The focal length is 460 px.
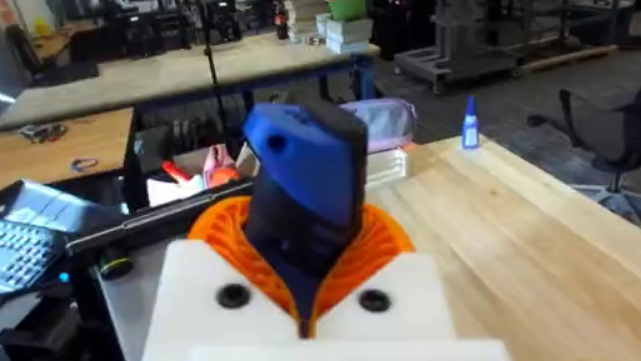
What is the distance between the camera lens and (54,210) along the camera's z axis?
2.726 feet

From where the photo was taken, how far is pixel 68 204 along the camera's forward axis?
83.2cm

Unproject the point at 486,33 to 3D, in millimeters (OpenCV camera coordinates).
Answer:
(1580, -1411, 4436)

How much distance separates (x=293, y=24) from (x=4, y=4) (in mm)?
1824

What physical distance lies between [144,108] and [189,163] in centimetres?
96.2

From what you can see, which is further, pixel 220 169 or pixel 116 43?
pixel 116 43

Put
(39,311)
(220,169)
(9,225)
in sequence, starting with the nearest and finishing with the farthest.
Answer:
(39,311) → (9,225) → (220,169)

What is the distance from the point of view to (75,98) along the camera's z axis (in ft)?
6.652

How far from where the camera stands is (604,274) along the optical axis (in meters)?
0.637

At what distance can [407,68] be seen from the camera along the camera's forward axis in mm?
4250

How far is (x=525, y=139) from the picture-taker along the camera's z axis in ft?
9.896

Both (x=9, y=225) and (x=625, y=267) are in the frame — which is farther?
(x=9, y=225)

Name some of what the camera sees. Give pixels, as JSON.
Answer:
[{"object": "screwdriver", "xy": [308, 191]}]

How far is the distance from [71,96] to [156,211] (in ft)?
6.830

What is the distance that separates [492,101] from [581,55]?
4.279 ft

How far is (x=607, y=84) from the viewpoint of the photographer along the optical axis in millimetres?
3726

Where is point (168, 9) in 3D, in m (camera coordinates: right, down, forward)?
(-1.215, -1.366, 3.552)

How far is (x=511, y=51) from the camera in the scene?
416.6 cm
